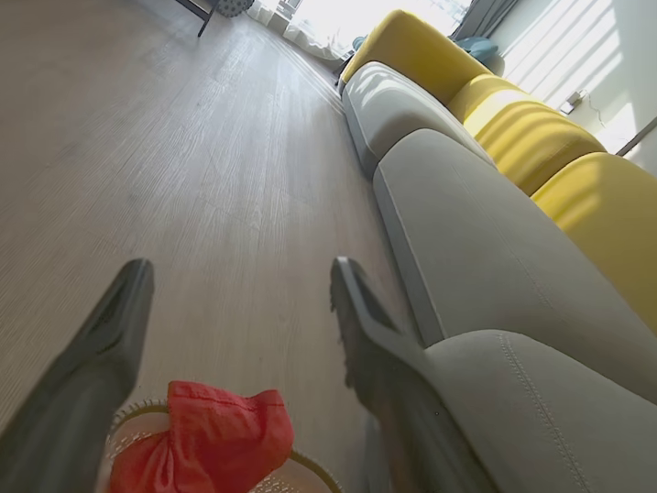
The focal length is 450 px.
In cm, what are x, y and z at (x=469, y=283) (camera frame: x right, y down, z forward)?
(32.4, 8.5, 112.7)

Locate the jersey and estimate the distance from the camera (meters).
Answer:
(202, 475), 0.462 meters

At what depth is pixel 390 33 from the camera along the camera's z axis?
9.672 feet

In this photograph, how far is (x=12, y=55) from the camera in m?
1.007

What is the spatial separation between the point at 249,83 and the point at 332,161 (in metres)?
0.591

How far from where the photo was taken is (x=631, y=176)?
1.730 meters

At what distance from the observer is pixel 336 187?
5.749ft

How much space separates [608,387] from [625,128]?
6.711 ft

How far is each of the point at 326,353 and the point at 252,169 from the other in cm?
69.0

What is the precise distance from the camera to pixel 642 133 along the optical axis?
7.264ft

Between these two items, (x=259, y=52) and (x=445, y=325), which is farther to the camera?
(x=259, y=52)

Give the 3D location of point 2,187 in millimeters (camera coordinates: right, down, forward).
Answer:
(-573, -102, 702)

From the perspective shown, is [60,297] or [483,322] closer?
[60,297]

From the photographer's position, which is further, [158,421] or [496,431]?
[496,431]

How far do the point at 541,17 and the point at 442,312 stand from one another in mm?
3201

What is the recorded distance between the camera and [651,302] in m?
1.400

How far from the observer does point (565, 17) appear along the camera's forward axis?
3182 mm

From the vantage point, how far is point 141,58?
59.81 inches
